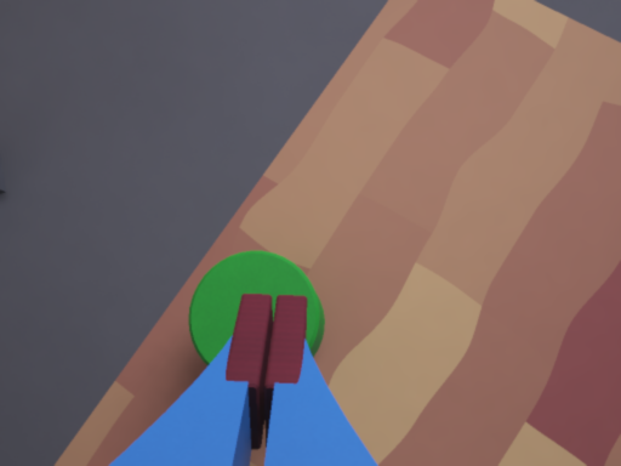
the cylinder at 248,278 → the point at 493,92 length (centimeters): 12.4
d_depth(the point at 58,424, the cylinder at 248,278) (centimeters): 2.9
true distance the point at 58,424 to the point at 353,310 (centimeters): 11.5
the point at 416,114 → the point at 149,178 length (centimeters): 11.0
